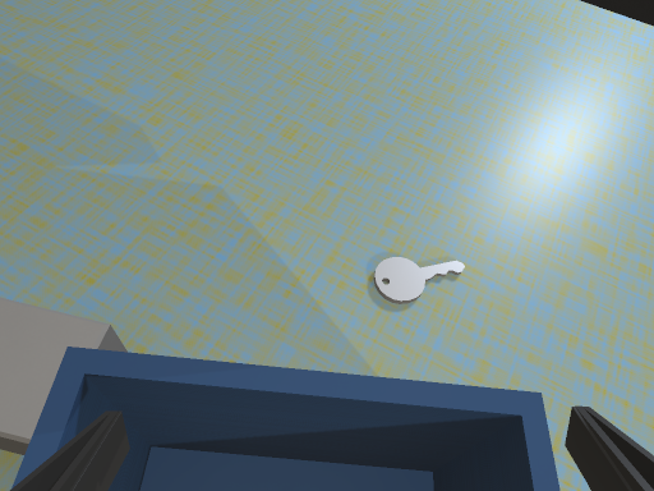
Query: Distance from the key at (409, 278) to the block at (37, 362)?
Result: approx. 168 mm
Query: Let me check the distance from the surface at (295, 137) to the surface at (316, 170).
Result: approx. 31 mm
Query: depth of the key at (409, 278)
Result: approx. 251 mm
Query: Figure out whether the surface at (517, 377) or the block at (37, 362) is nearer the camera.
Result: the block at (37, 362)
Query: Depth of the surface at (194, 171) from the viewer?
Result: approx. 282 mm
